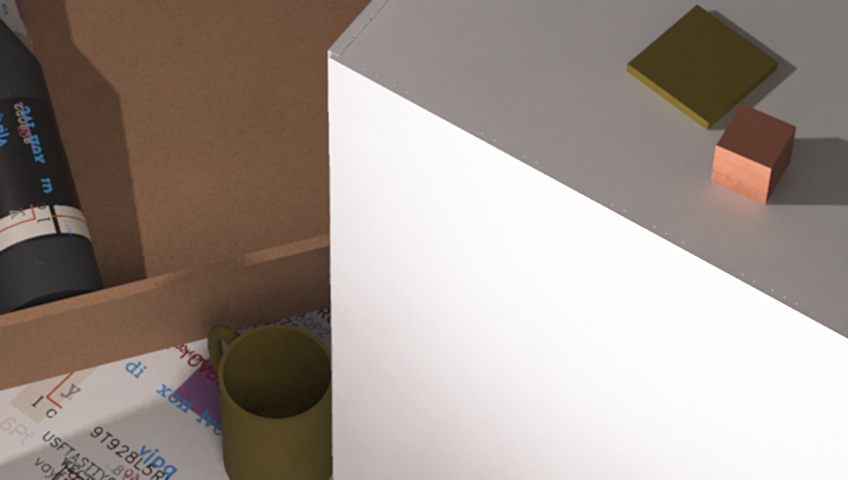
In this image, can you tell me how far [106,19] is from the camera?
259.0cm

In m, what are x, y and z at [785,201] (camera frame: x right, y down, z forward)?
(0.178, -0.019, 1.720)

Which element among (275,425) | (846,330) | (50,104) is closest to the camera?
(846,330)

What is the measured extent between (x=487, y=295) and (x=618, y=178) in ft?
0.472

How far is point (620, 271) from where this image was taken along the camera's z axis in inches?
68.84

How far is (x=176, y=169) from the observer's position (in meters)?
2.510

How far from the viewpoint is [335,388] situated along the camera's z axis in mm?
2016

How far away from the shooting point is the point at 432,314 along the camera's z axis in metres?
1.890

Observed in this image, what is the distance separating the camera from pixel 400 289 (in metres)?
1.891

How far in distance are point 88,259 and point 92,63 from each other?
0.231 m

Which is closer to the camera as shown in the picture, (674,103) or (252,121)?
(674,103)

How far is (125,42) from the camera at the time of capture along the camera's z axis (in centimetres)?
257.7

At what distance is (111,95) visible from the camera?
8.360 feet

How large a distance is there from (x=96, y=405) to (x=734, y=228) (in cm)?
79.2

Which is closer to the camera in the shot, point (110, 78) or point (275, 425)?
point (275, 425)

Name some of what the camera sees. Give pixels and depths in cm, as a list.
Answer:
- tile [702, 66]: 176.0 cm

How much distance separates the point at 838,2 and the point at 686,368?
0.671 feet

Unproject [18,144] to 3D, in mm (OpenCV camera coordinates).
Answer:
(-279, -66, 2399)
